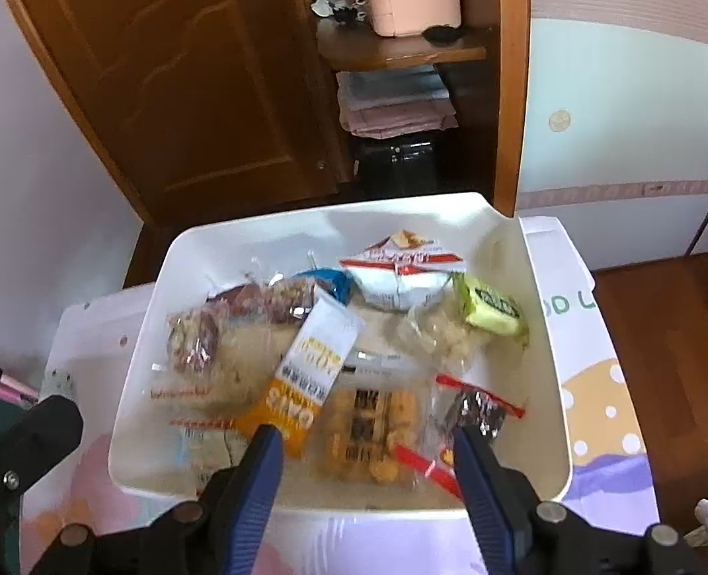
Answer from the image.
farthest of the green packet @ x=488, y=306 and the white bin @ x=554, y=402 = the green packet
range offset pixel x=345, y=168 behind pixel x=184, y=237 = 42 in
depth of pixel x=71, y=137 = 44 in
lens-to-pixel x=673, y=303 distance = 39 in
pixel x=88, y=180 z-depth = 48 in
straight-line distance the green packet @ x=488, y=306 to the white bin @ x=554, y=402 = 3 in
